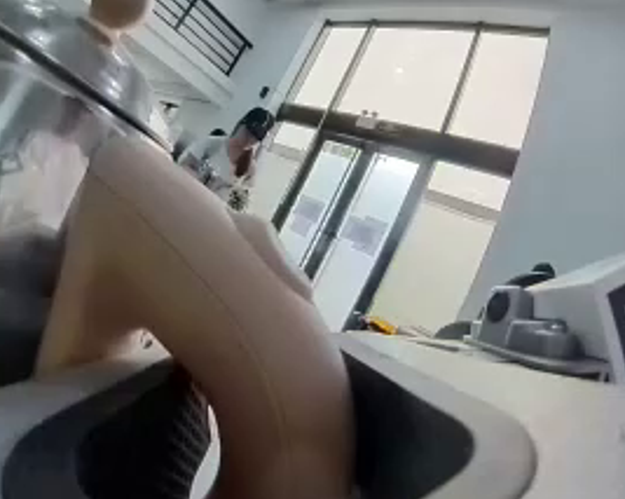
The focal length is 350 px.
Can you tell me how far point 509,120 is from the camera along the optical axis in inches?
138.48

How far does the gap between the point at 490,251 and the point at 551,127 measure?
4.579 feet

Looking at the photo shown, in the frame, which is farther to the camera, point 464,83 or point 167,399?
point 464,83

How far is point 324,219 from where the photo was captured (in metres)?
4.430

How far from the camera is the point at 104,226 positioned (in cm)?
7.3

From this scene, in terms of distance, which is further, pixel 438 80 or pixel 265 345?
pixel 438 80

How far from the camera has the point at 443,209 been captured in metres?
3.791

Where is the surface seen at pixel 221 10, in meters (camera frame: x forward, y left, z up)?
(4.617, 1.398, 3.748)

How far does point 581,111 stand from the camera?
2.961 m

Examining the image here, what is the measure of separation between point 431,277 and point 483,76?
7.968 feet

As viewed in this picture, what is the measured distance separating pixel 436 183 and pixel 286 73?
2.737 m

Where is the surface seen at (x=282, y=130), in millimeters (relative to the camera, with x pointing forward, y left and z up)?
(4956, 430, 1745)

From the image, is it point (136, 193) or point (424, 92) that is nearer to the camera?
point (136, 193)

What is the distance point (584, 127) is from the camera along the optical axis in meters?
2.940

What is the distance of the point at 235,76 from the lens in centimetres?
532.7

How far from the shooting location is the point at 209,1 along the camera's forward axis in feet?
14.424

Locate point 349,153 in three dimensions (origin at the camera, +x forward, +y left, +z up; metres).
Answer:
(4.406, -0.496, 1.213)

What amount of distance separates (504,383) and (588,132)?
4031 mm

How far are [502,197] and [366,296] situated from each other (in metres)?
1.785

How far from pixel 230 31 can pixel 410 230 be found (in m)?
4.207

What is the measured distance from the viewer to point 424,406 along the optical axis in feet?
0.229
